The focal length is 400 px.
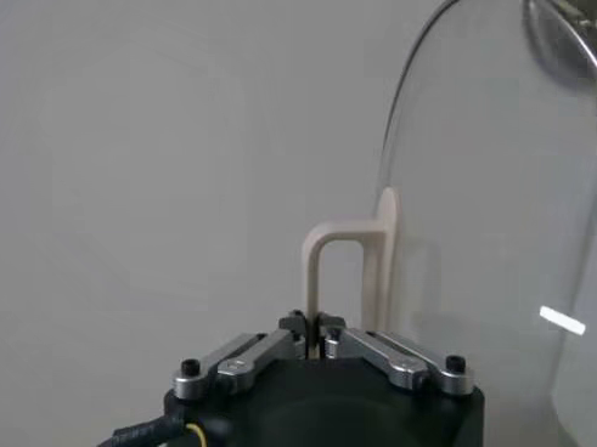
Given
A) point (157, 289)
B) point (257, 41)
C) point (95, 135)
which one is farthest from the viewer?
point (157, 289)

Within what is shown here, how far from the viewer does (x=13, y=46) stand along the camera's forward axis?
20.75 inches

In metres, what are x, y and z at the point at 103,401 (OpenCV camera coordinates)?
(-0.323, 0.295, 0.646)

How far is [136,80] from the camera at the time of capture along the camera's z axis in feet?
1.716

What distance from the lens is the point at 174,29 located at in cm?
50.3

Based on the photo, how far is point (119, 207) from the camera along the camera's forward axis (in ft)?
1.863

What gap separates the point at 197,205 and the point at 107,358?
301 mm

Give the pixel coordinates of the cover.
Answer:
[530, 230]

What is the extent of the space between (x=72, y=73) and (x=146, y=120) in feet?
0.387

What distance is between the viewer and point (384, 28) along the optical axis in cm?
48.4

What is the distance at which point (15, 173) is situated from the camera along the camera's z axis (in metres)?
0.571

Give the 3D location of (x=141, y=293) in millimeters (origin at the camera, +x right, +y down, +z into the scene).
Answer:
(-238, 106, 596)

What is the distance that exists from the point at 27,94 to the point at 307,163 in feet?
1.310

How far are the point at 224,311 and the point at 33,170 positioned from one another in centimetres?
34.5

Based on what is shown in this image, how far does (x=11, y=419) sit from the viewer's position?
2.211 ft

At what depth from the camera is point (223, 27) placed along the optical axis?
0.497 meters

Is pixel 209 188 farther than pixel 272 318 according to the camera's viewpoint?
No

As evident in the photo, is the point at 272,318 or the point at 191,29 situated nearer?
the point at 191,29
